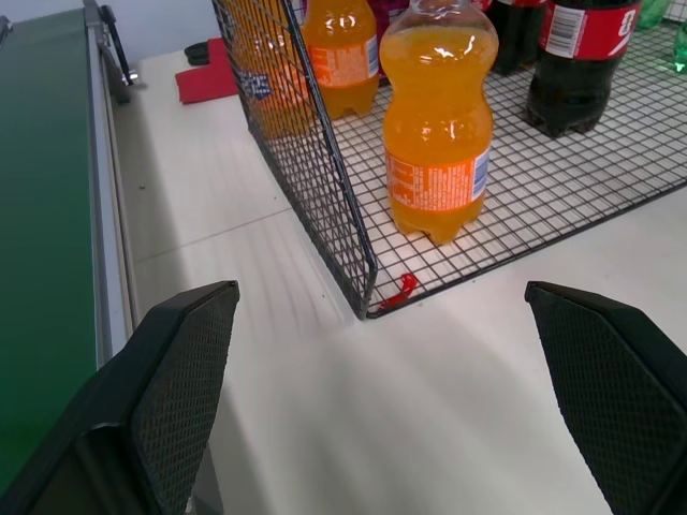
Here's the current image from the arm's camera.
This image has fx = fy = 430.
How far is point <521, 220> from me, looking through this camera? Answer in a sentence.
The camera is 29.5cm from point <521, 220>.
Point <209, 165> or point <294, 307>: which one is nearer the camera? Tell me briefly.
Should be point <294, 307>.
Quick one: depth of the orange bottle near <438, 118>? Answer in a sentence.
It's roughly 22.6cm from the lens.
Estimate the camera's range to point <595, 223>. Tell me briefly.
Somewhere near 28.4cm.
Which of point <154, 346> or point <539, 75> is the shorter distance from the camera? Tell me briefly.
Looks like point <154, 346>.
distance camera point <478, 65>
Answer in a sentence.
The depth is 21.1cm.
